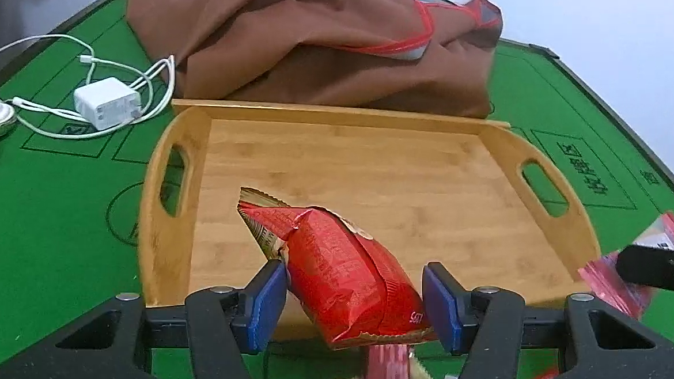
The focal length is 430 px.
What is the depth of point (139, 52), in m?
0.535
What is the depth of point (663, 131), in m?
1.098
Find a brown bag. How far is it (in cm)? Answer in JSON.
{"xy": [272, 30], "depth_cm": 39.0}
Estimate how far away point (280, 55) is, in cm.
38.5
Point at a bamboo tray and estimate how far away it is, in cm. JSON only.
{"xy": [435, 186], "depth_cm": 38.8}
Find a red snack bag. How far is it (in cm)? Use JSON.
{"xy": [348, 282], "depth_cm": 13.7}
